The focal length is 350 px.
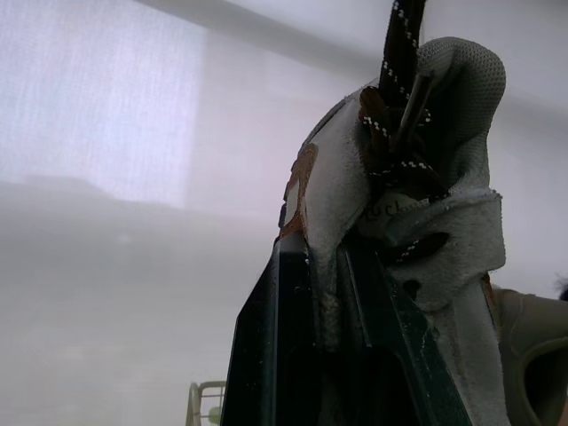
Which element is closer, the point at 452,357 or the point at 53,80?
the point at 452,357

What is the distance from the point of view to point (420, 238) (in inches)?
3.33

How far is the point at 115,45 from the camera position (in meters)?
0.592

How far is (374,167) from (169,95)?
615 millimetres

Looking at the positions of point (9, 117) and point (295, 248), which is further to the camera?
point (9, 117)

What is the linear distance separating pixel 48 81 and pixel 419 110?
2.177 ft

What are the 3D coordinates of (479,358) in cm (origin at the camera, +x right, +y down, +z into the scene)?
(4.8, 3.6, 8.6)

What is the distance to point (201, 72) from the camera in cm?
63.8

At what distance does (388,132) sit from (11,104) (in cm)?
66.5

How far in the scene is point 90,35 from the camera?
578 millimetres

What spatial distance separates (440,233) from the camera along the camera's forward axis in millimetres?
83

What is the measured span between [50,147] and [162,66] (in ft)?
0.760

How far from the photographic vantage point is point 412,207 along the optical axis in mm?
84

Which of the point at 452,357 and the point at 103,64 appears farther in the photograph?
the point at 103,64

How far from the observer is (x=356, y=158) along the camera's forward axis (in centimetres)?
8.2

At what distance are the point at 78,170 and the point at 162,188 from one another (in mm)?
134

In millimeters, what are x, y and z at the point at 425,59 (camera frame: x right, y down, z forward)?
(33, -35, 81)

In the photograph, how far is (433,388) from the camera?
5.6 centimetres

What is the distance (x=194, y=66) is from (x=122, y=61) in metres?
0.121

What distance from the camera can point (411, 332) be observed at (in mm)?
62

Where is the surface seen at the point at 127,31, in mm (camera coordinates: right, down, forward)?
(-275, -309, 598)
